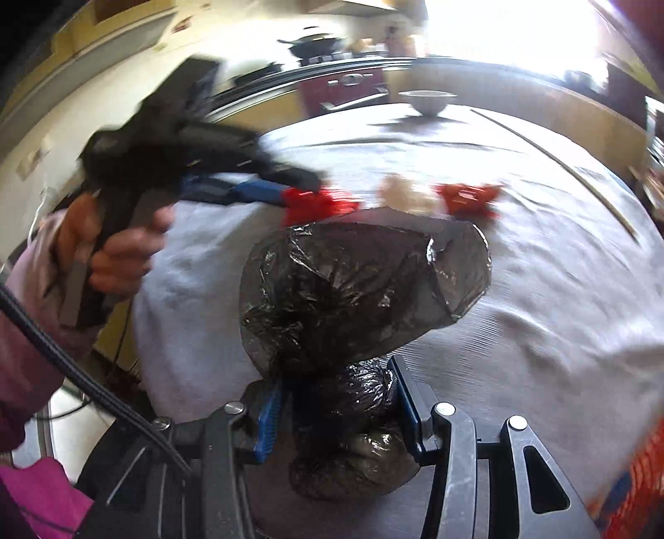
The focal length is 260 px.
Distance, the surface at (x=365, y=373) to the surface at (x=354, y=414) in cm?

1.7

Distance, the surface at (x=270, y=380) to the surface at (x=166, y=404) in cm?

12.0

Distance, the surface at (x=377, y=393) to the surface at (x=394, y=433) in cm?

1.9

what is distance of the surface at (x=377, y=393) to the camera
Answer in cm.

9.0

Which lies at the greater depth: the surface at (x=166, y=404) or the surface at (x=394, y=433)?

surface at (x=166, y=404)

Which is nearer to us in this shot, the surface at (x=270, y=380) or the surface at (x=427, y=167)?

surface at (x=270, y=380)

